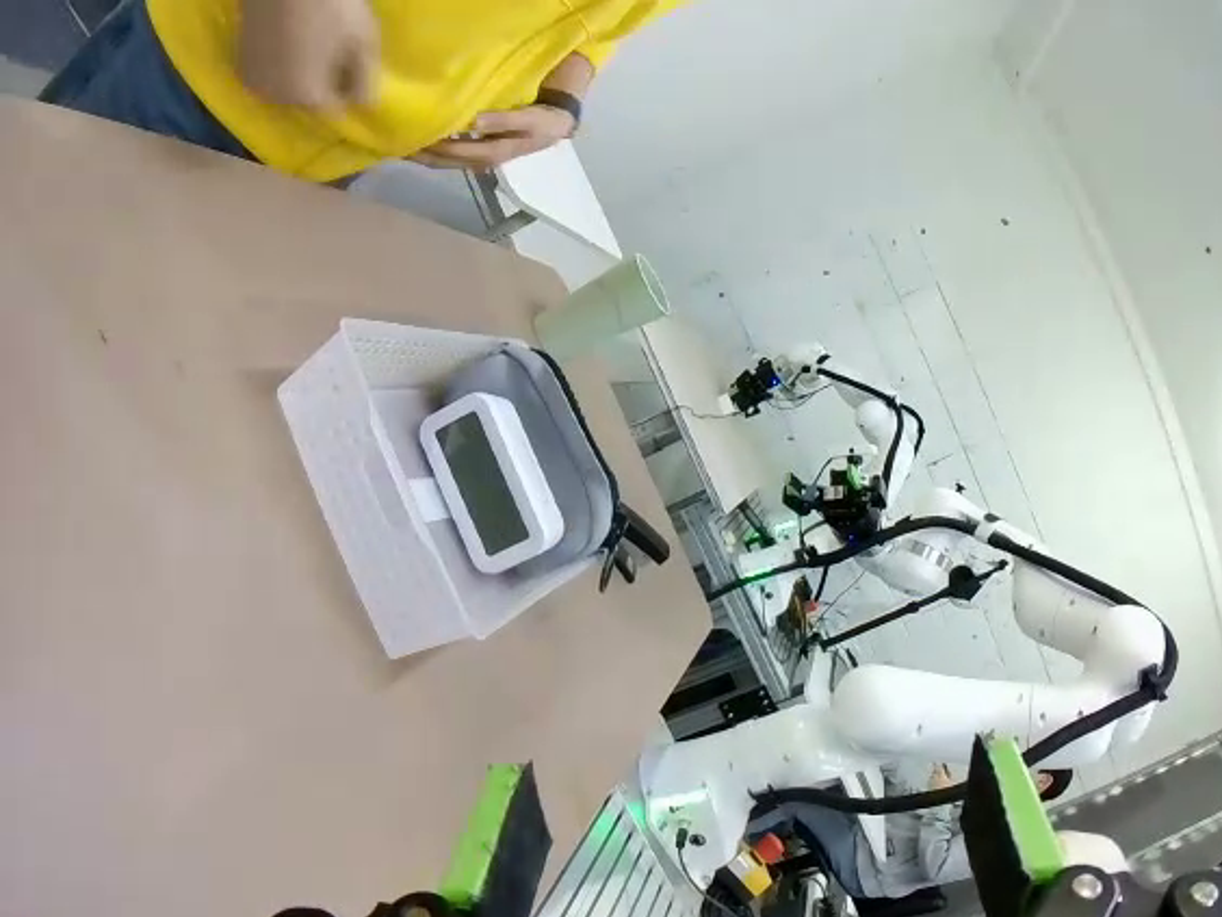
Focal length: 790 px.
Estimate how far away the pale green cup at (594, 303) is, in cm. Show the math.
Actual size ≈ 7.5 cm
Opposite edges: (585, 284), (611, 337)
Size in the image = √((611 − 585)² + (337 − 284)²) = 59 px
Depth = focal length × actual size / size in the image = 790 × 7.5 / 59 = 100.4 cm
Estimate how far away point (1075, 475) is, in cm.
325.0
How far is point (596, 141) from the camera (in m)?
3.015
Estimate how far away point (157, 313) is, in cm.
37.3
